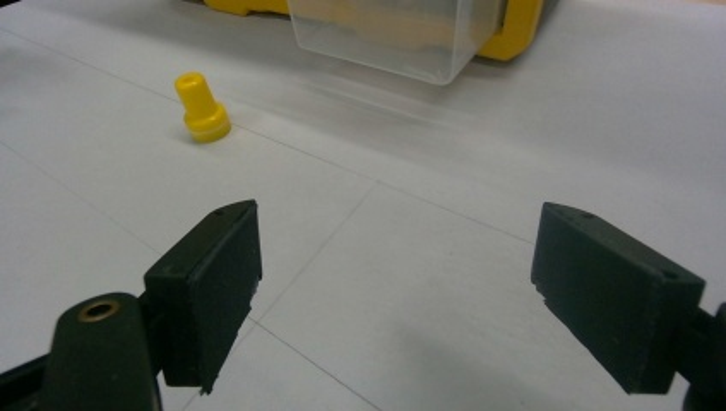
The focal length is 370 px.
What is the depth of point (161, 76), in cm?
30.0
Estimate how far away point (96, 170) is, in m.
0.229
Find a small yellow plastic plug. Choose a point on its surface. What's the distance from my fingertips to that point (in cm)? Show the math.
Where the fingertips would meet: pixel (391, 226), depth ≈ 11.2 cm
Small yellow plastic plug: pixel (204, 117), depth ≈ 22.5 cm
Forward = object depth - fingertip depth = 22.5 - 11.2 = 11.3 cm
Right of the fingertips ≈ -10.4 cm
Down from the fingertips ≈ -6.0 cm
Straight-line distance = √(forward² + right² + down²) = √(11.3² + (-10.4)² + (-6.0)²) = 16.5 cm
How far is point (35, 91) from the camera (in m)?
0.299
